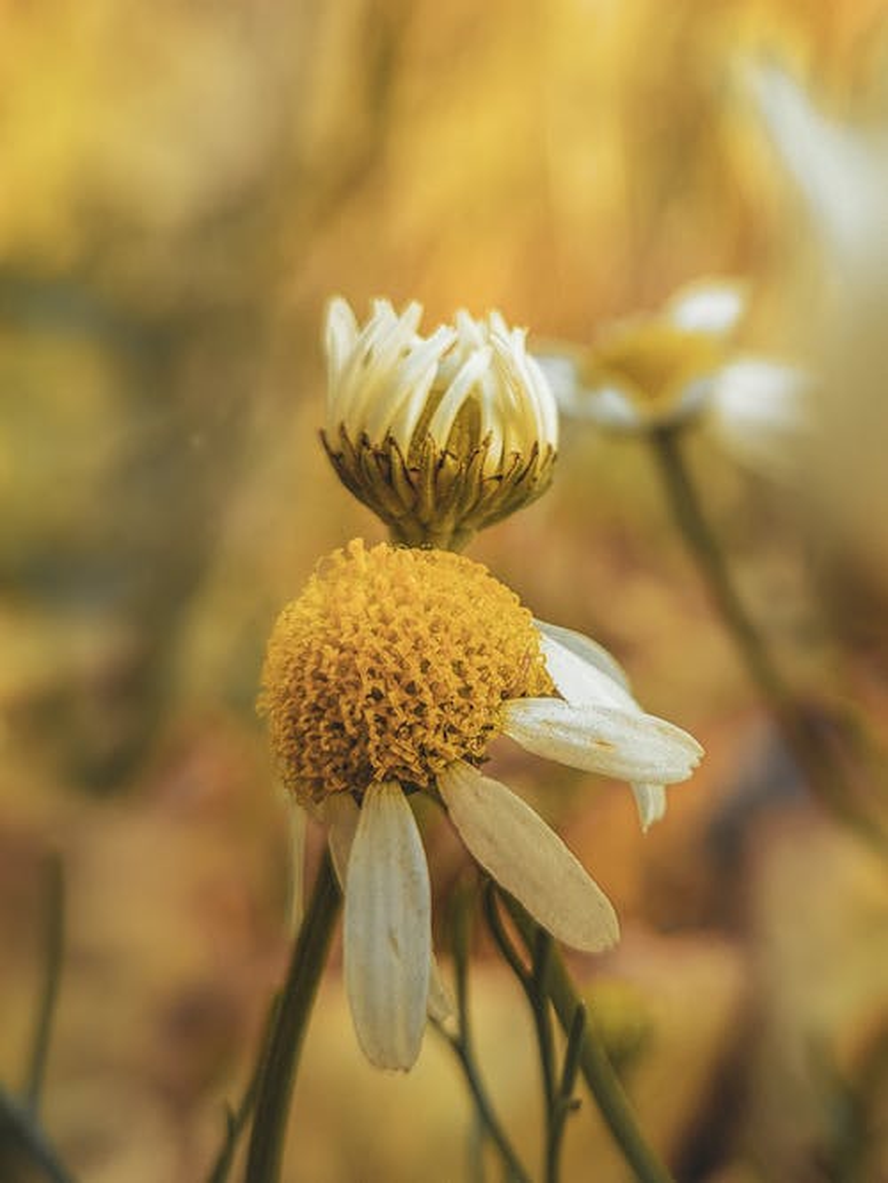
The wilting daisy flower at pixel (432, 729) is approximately 0.7 in in width.
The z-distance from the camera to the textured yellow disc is 3.1 in.
